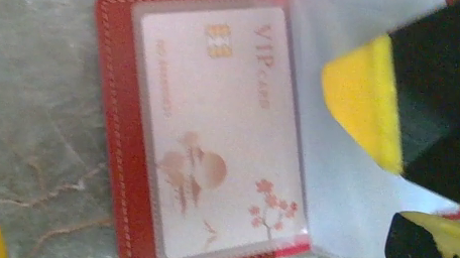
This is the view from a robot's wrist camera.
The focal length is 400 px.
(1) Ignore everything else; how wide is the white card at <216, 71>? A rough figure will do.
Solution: 58 millimeters.
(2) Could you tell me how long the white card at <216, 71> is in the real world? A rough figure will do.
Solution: 91 millimeters.
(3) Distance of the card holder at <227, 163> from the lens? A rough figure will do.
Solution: 148 millimeters.
